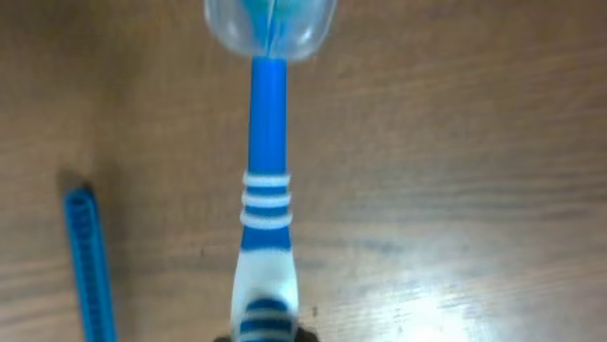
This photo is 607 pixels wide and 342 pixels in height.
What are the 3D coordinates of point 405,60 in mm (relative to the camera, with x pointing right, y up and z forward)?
(37, 41, 177)

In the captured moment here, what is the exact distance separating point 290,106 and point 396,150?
4.5 cm

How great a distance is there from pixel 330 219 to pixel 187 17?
9.4 cm

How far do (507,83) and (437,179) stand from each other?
0.044 m

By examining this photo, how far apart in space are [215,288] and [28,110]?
0.327 ft

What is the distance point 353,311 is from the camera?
19.4 cm

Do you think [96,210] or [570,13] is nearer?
[96,210]

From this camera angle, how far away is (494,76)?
184 millimetres

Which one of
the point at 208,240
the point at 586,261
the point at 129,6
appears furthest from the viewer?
the point at 586,261

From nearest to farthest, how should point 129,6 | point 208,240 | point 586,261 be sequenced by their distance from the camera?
point 129,6, point 208,240, point 586,261

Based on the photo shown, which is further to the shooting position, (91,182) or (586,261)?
(586,261)

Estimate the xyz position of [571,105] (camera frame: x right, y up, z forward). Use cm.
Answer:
(10.3, 2.5, 19.1)

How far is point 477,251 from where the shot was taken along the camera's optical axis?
197 mm

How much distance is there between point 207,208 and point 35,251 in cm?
7.1

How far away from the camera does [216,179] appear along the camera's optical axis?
174 millimetres

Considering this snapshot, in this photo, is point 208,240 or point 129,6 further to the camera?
point 208,240

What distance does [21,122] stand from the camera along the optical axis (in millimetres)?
158

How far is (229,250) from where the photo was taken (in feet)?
0.590

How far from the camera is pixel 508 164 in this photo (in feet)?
0.629

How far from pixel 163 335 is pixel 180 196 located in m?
0.062

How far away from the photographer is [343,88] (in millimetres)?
175

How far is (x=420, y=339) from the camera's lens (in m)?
0.202

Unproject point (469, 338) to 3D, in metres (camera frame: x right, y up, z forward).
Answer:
(0.072, -0.074, 0.205)
